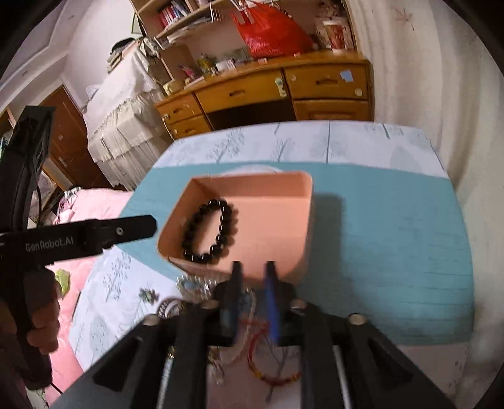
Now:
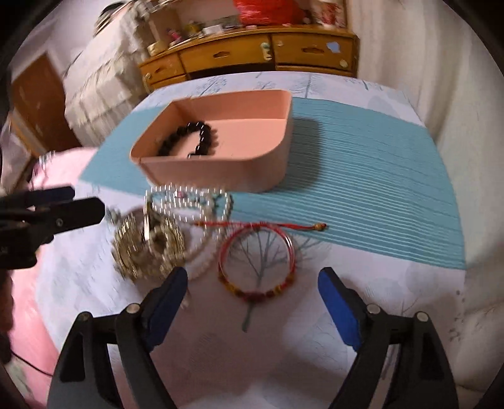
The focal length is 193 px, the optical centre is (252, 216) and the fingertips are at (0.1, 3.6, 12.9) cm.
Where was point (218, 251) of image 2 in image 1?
[247, 345]
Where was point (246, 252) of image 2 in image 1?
[270, 346]
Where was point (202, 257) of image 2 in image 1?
[234, 349]
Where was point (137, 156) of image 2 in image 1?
[164, 255]
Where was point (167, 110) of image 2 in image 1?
[188, 189]
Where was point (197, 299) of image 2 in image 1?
[230, 378]
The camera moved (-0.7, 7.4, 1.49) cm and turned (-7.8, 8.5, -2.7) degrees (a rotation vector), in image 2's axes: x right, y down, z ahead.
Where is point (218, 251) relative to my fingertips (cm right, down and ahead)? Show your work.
Same point in image 1: (247, 345)
Lens distortion: too large to triangulate
Depth by eye ~ 15.8 cm
Right of the camera = (x - centre x) * depth / focal length = (218 - 252) * 15.8 / 193 = -2.8 cm
Down from the camera = (y - centre y) * depth / focal length = (251 - 216) * 15.8 / 193 = 2.9 cm
From the fingertips = (right, down, depth) - fingertips = (-2.8, 2.9, 15.8) - (0.1, 3.6, 12.9) = (-2.9, -0.7, 2.9) cm
Between the fingers? no
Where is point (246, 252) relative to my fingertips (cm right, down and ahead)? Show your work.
Same point in image 1: (270, 346)
Lens distortion: too large to triangulate
Depth by eye ~ 15.4 cm
Right of the camera = (x - centre x) * depth / focal length = (246 - 252) * 15.4 / 193 = -0.5 cm
Down from the camera = (y - centre y) * depth / focal length = (252 - 216) * 15.4 / 193 = 2.9 cm
From the fingertips = (right, down, depth) - fingertips = (-0.5, 2.9, 15.4) - (0.1, 3.6, 12.9) = (-0.6, -0.7, 2.5) cm
Between the fingers? no
